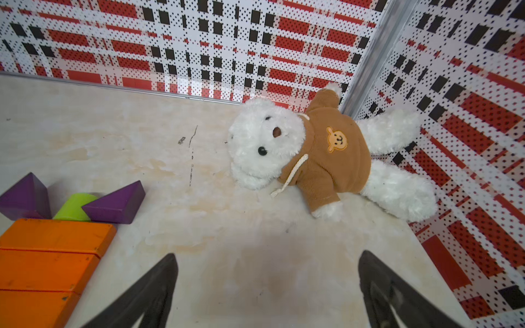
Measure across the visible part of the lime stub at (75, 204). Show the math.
Real size ≈ 3.3 cm
Edge pixels: (74, 221), (76, 193)
Size in pixels = √((76 - 74)² + (221 - 193)²) = 28 px
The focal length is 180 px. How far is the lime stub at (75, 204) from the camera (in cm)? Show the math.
Depth = focal length × real size / size in pixels = 180 × 3.3 / 28 = 21.2 cm
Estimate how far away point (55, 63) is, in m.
0.42
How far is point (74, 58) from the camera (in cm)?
42.4
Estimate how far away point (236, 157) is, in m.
0.28
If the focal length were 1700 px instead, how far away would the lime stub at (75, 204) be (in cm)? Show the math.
Depth = focal length × real size / size in pixels = 1700 × 3.3 / 28 = 200.4 cm
